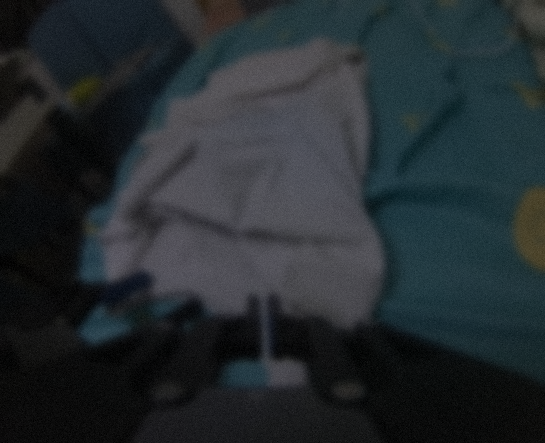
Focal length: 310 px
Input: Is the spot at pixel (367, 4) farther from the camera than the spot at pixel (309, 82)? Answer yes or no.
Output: Yes
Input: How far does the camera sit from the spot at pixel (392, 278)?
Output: 205 mm
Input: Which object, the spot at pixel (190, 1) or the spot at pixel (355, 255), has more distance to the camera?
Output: The spot at pixel (190, 1)
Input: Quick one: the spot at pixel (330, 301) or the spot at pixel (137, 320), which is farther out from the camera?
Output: The spot at pixel (137, 320)
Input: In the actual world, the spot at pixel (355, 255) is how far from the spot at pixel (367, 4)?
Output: 571 mm
